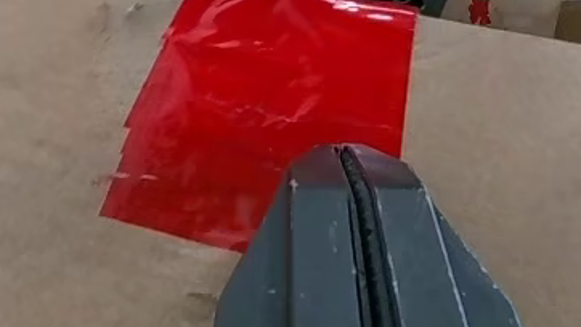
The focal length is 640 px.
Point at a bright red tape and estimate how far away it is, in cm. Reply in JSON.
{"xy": [268, 74], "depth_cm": 11.8}
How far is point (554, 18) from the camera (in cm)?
16.9
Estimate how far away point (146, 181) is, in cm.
10.4
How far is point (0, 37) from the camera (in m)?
0.126
